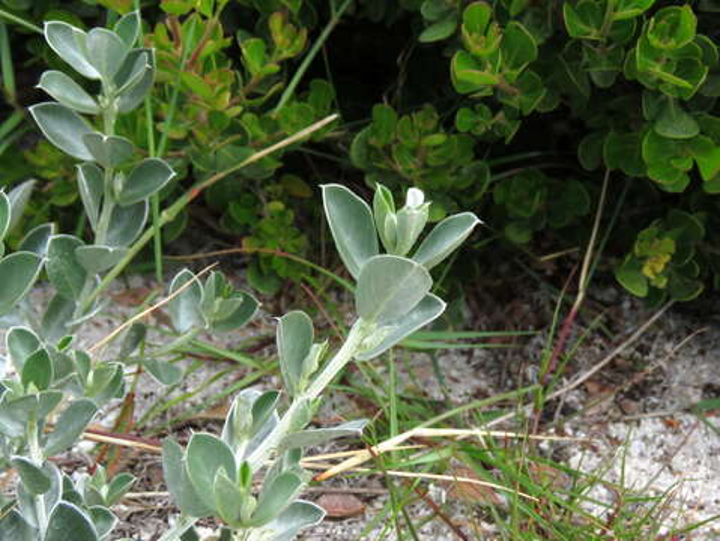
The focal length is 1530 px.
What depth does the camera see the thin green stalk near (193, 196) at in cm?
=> about 65.2 centimetres
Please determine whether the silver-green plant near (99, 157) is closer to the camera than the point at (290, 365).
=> no
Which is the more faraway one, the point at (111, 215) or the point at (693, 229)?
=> the point at (693, 229)
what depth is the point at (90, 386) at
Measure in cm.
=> about 50.5 centimetres
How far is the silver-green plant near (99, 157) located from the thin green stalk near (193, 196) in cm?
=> about 12.0 centimetres
